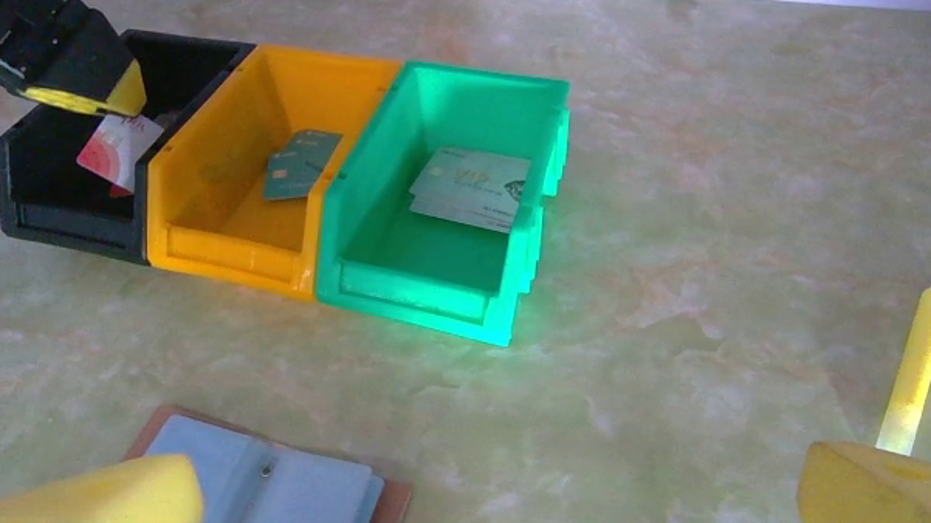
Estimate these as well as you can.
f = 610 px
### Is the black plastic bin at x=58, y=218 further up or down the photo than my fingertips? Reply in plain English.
In the photo, the black plastic bin at x=58, y=218 appears further up.

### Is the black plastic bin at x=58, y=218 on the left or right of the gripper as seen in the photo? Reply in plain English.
I'm going with left.

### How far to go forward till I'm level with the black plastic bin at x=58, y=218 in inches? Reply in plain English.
12.0 inches.

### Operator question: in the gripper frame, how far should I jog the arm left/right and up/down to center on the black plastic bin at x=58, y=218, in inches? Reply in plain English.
Shift 11.5 inches to the left and 3.3 inches down.

